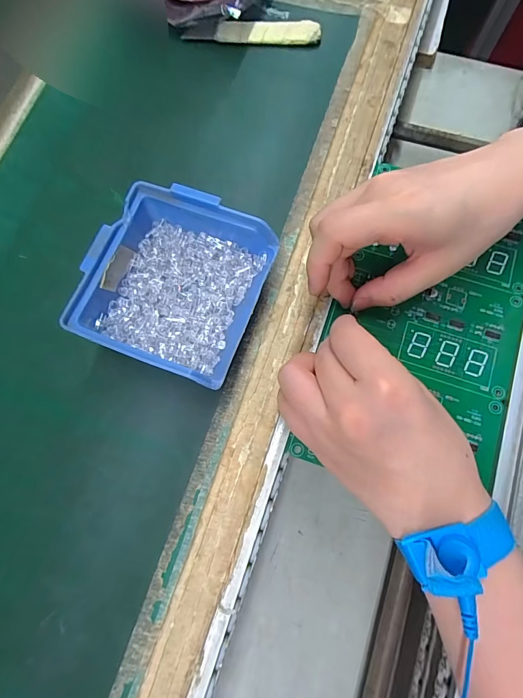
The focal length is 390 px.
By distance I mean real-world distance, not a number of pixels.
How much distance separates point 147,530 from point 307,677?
0.203 metres

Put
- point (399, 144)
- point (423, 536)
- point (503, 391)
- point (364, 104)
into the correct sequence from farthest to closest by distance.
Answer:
point (399, 144) → point (364, 104) → point (503, 391) → point (423, 536)

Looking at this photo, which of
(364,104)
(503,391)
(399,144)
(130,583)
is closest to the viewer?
(130,583)

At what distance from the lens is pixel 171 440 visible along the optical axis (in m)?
0.239

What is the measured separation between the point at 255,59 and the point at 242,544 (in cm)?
36.7

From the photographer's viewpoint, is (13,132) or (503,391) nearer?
(503,391)

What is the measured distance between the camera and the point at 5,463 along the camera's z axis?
0.246 m

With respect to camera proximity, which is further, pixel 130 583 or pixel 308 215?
pixel 308 215

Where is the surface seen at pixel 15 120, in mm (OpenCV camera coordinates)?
(-195, -181, 307)

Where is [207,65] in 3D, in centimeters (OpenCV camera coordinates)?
(-4.5, -23.6, 32.3)

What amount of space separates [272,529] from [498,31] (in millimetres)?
1020

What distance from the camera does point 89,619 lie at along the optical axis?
217 mm

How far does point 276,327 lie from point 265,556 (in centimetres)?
20.4

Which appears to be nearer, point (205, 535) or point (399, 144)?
point (205, 535)

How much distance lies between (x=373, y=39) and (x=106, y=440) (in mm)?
372

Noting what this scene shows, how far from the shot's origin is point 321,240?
20.8cm

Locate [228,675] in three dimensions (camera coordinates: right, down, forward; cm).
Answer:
(-2.7, 26.2, 31.2)

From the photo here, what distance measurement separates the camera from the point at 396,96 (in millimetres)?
312

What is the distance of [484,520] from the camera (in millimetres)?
183

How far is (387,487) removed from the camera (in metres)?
0.191

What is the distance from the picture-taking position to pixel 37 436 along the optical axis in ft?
0.817

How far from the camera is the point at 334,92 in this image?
304 millimetres

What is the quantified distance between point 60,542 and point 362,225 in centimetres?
25.2
